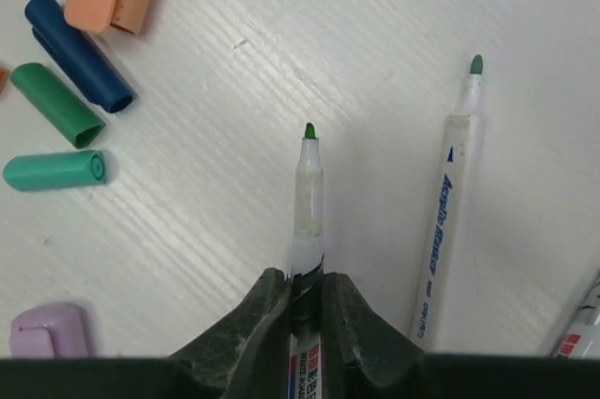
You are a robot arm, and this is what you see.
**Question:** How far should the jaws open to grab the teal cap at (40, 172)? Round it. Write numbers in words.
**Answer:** one centimetre

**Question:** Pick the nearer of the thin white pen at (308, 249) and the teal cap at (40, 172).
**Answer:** the thin white pen

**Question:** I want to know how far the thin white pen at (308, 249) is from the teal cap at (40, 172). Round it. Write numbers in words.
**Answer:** ten centimetres

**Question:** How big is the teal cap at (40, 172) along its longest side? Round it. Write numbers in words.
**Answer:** three centimetres

